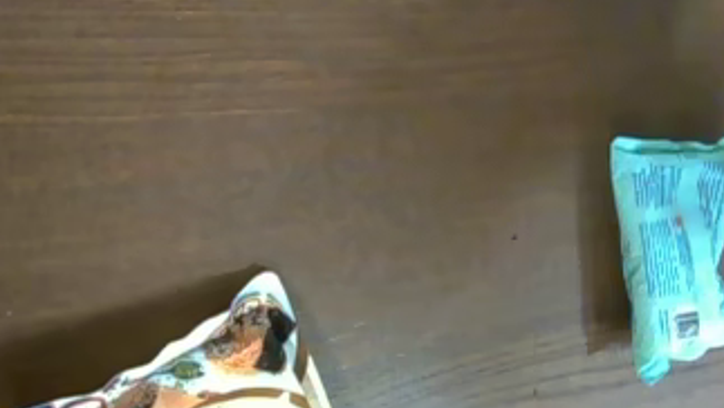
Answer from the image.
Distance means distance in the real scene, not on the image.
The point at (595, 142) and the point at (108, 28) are 25.9 cm apart.
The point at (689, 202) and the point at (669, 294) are 4.9 cm apart.
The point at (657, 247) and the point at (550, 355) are 7.8 cm apart.
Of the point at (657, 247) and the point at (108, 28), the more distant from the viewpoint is the point at (657, 247).
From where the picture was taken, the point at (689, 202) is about 40.0 cm away.
